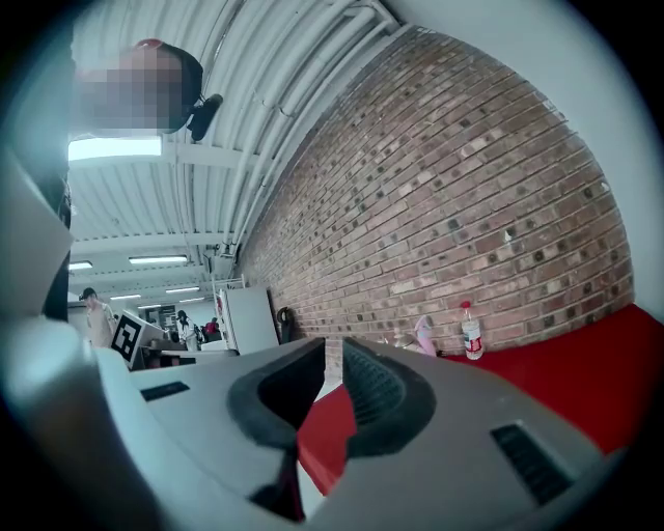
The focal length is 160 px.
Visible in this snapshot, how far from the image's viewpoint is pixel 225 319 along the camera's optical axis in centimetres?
148.6

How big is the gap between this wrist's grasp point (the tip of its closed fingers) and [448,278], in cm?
64.8

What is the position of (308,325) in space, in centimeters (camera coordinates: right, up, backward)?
(-18.9, -54.5, -132.1)

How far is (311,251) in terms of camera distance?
120.5cm

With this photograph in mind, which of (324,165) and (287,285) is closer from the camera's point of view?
(324,165)

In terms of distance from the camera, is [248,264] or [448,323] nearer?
[448,323]

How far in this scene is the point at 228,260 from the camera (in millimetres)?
3250

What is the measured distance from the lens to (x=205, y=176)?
5.007 feet

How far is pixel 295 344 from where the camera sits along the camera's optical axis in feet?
0.333

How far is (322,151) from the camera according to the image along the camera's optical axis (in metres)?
1.039

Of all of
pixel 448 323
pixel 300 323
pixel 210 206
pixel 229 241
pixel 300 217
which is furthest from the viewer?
pixel 229 241

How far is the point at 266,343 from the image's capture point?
1638 mm

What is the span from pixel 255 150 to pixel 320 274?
1562 millimetres

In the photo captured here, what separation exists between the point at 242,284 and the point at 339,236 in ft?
8.891

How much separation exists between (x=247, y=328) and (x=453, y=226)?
6.476ft

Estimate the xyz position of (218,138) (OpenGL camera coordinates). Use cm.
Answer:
(-116.6, 130.9, -116.1)

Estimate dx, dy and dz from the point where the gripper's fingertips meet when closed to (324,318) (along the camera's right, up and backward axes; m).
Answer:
(-0.037, -0.370, -1.048)

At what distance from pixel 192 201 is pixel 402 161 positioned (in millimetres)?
2662

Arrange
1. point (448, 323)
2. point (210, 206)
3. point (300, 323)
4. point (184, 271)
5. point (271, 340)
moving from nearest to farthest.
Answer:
1. point (448, 323)
2. point (300, 323)
3. point (271, 340)
4. point (210, 206)
5. point (184, 271)

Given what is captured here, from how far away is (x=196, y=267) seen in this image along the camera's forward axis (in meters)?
3.176

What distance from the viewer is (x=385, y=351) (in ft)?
0.302

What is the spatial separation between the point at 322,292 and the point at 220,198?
7.021ft

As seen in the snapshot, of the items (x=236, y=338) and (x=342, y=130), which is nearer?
(x=342, y=130)

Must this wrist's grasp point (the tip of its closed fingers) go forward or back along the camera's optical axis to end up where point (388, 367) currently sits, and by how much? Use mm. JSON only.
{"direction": "back", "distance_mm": 33}

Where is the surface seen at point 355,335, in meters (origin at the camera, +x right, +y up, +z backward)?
(0.160, -0.455, -0.929)

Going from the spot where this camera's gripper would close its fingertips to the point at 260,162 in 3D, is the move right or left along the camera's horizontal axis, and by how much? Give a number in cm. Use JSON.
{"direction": "left", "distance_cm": 66.1}

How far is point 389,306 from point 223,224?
3047 mm
